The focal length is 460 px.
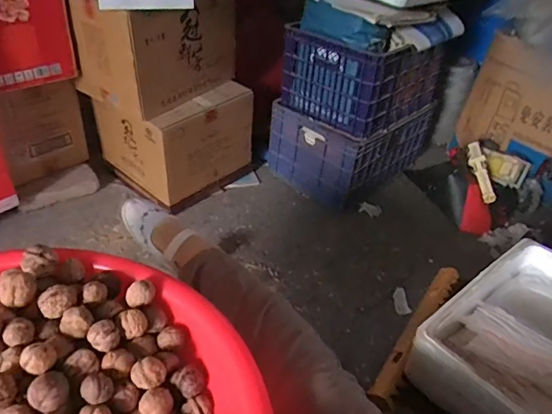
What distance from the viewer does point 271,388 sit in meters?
0.533

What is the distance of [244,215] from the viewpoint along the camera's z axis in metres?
1.497

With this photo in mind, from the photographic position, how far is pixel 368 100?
4.334 ft

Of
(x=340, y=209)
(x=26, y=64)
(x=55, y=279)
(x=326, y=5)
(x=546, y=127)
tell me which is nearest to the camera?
(x=55, y=279)

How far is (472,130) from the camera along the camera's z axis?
6.293 ft

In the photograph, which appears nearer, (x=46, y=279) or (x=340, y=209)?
(x=46, y=279)

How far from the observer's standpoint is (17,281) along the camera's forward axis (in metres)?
0.503

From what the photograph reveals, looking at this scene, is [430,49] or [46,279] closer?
[46,279]

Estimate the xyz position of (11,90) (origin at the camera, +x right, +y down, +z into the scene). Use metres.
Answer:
(-0.728, -0.320, 1.262)

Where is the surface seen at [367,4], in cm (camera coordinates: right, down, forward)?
(25.7, -57.1, 128.8)

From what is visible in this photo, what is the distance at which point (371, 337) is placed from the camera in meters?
1.166

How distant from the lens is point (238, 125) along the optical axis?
1513mm

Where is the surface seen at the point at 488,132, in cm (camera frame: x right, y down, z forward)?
(87.8, -30.8, 189.1)

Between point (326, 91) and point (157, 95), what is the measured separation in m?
0.522

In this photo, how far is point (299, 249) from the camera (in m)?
1.332

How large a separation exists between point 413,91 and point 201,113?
70.3cm

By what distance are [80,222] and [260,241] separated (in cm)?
52.6

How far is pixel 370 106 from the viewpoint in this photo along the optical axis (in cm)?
133.6

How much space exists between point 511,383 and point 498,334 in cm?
6.9

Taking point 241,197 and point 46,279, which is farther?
point 241,197

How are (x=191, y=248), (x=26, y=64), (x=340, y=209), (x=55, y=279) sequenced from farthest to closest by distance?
(x=340, y=209) → (x=26, y=64) → (x=191, y=248) → (x=55, y=279)

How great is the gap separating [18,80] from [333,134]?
918 millimetres

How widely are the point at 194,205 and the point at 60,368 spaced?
41.72 inches
